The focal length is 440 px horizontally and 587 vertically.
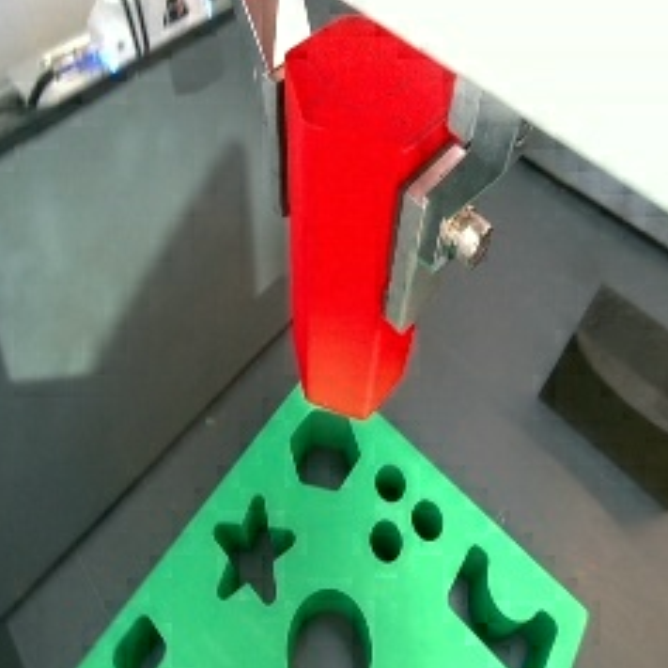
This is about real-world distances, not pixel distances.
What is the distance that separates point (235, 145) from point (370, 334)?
30.0 cm

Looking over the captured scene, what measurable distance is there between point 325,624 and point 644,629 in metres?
0.233

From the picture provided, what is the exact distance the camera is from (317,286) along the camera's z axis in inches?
5.84

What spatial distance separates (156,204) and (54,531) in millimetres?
209

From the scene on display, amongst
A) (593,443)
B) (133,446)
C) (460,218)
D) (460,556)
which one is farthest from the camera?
(593,443)

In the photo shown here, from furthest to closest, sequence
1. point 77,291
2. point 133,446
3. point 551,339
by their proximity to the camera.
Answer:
point 551,339 > point 133,446 > point 77,291

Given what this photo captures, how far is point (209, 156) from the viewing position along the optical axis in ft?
1.276

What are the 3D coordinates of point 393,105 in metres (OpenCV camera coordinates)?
(0.016, -0.046, 0.119)

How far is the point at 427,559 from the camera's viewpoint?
0.297m

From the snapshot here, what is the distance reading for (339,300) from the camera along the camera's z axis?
5.85 inches

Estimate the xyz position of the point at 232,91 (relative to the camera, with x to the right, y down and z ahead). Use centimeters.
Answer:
(-9.3, -16.6, 39.8)

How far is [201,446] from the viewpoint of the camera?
0.384m

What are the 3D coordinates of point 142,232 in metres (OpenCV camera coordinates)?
(-0.158, -0.063, 0.359)

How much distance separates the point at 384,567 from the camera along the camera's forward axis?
11.58 inches

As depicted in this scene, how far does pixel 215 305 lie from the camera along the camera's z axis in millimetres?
396

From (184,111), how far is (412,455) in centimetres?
28.7

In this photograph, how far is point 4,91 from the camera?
63.6 centimetres

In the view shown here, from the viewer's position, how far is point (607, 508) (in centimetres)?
36.8

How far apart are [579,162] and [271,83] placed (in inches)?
20.73

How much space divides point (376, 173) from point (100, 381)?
0.305m

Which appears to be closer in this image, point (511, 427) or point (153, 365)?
point (153, 365)

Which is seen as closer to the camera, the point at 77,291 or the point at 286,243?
the point at 77,291

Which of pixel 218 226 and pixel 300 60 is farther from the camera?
pixel 218 226
